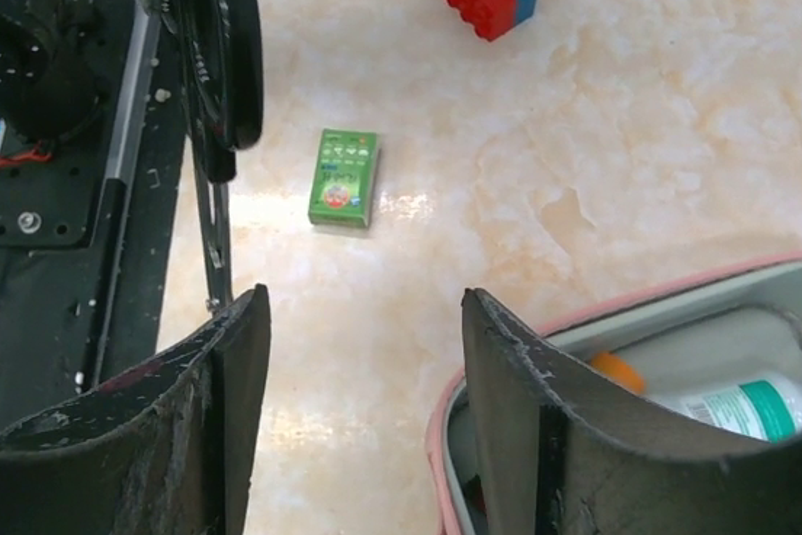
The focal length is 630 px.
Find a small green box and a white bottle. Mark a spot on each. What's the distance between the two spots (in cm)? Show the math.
Small green box: pixel (342, 198), depth ≈ 37.6 cm
White bottle: pixel (769, 406), depth ≈ 28.9 cm
Gap across the image ≈ 22.7 cm
Depth gap = 37.6 - 28.9 = 8.7 cm
Straight-line distance = √(gap across the image² + depth gap²) = √(22.7² + 8.7²) = 24.3 cm
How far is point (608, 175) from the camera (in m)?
0.389
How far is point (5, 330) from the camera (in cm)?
37.3
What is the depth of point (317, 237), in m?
0.387
